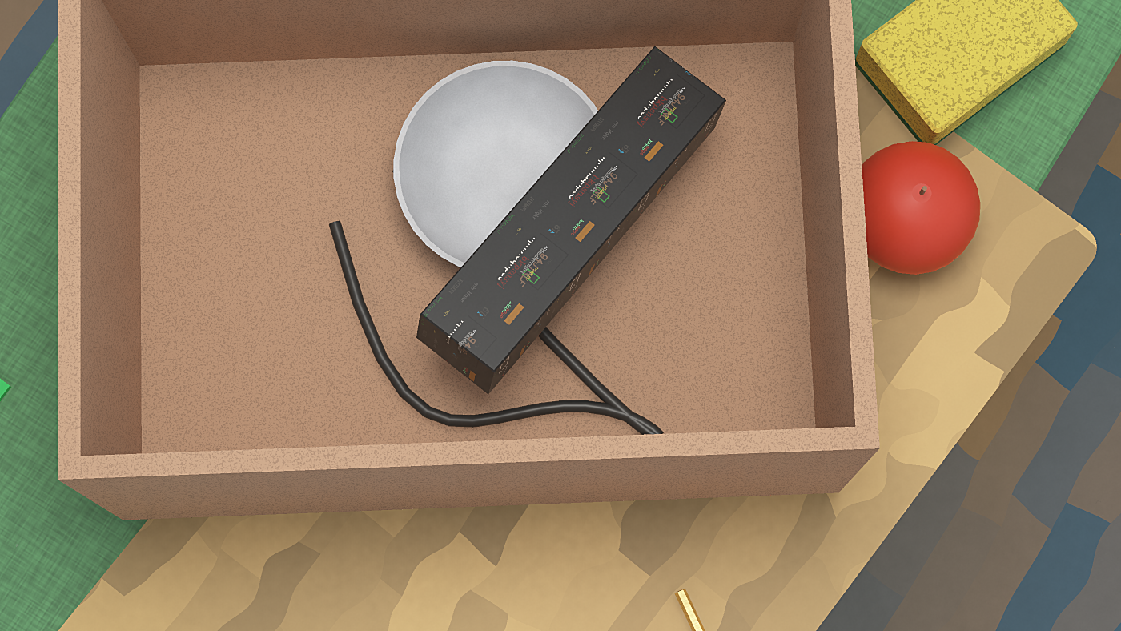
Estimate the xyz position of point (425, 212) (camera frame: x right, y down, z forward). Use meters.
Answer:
(-0.072, -0.055, 1.300)

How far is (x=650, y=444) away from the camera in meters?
1.125

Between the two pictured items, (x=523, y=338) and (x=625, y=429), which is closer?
(x=523, y=338)

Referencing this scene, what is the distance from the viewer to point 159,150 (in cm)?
132.5

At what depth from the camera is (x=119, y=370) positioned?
48.66 inches

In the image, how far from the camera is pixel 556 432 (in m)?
1.295

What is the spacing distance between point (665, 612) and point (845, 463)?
16.0 cm

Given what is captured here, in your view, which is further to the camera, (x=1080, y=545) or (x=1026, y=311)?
(x=1080, y=545)

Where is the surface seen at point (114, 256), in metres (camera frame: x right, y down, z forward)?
(-0.226, -0.030, 1.232)

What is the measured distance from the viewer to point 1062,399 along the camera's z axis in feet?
6.742

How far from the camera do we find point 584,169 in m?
1.244

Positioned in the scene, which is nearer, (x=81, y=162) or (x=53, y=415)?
(x=81, y=162)

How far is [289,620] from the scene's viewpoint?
1279 millimetres

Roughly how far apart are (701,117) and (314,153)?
0.714 ft

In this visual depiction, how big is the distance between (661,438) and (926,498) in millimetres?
954

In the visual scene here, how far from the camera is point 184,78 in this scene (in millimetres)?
1333

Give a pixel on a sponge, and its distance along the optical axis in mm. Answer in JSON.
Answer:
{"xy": [958, 57], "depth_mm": 1299}

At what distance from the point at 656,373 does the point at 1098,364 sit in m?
0.861
